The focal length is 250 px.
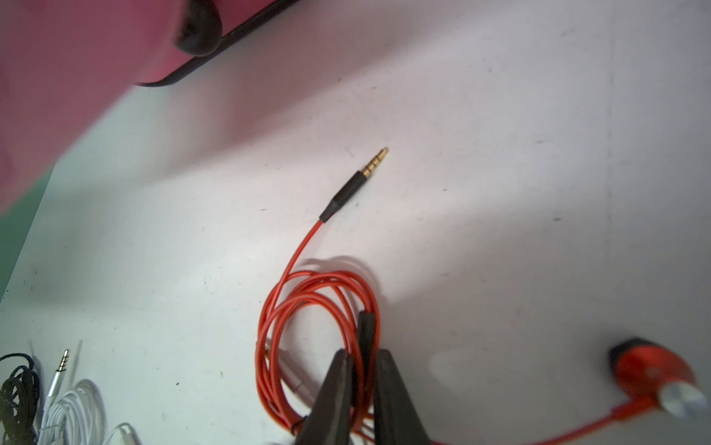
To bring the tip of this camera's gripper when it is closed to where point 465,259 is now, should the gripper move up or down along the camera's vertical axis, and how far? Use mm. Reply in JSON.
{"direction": "up", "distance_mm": 38}

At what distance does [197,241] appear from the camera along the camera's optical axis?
155 mm

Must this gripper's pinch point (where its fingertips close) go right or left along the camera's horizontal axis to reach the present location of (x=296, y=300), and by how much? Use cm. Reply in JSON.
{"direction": "left", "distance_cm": 2.8}

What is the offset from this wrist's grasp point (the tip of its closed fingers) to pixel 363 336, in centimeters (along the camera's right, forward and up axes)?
(0.2, 0.4, 0.8)

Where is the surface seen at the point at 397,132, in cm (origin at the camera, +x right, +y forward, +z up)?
(1.8, 10.9, 3.6)

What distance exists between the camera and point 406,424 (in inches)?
2.42

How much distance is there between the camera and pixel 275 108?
0.141m

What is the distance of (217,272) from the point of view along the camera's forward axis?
14.4 centimetres

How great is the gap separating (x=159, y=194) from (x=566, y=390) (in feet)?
0.781

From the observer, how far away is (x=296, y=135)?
0.433ft

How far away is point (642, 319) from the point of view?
0.072m

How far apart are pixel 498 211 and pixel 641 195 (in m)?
0.038

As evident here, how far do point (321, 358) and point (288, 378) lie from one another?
20 millimetres

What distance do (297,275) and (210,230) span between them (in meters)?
0.073

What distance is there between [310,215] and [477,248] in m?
0.075

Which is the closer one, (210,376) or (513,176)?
(513,176)

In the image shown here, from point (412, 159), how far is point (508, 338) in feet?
0.231

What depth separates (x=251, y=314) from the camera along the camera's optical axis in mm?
130

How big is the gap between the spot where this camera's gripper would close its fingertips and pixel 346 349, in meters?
0.009

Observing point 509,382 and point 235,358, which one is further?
point 235,358

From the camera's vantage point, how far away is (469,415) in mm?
86

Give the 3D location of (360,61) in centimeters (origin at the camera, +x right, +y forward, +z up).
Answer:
(0.2, 12.2, 7.3)

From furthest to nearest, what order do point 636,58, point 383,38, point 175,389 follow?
point 175,389
point 383,38
point 636,58

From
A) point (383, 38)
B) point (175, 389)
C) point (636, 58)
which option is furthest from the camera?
point (175, 389)

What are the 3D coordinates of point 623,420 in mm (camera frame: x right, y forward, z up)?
(76, 71, -53)

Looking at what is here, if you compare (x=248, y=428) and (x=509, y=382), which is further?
(x=248, y=428)

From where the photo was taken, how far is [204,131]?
165 millimetres
